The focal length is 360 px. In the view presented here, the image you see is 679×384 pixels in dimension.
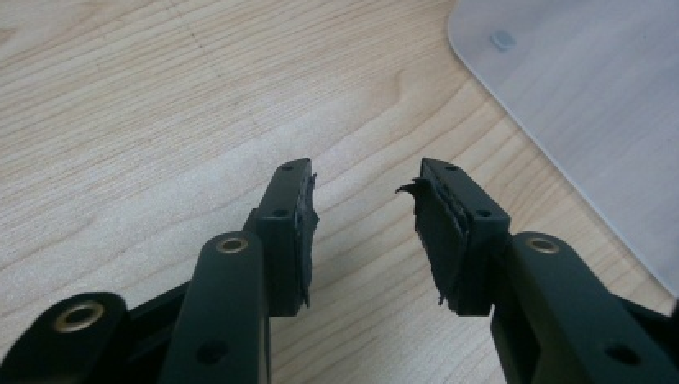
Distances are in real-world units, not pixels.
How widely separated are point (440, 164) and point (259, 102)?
0.081 meters

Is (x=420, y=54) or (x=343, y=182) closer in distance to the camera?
(x=343, y=182)

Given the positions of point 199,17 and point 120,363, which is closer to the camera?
point 120,363

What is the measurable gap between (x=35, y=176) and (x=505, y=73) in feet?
0.643

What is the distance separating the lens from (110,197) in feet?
0.410

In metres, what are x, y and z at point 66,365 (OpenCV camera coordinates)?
(-0.038, 0.024, 0.049)

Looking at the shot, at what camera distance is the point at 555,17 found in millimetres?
183

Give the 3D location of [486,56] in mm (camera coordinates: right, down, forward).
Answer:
(69, -64, 168)

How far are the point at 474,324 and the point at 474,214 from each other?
6.4 centimetres

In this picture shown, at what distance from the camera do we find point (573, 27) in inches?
7.17

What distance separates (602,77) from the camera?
0.171 metres

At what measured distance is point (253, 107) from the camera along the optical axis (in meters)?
0.145

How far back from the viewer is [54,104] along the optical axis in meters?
0.136

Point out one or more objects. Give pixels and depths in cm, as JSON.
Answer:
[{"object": "box", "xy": [597, 102], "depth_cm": 16.5}]

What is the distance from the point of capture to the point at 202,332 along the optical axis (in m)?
0.053

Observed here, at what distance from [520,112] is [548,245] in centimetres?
10.4

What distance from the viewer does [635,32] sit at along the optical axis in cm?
18.6

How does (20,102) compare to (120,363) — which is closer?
(120,363)
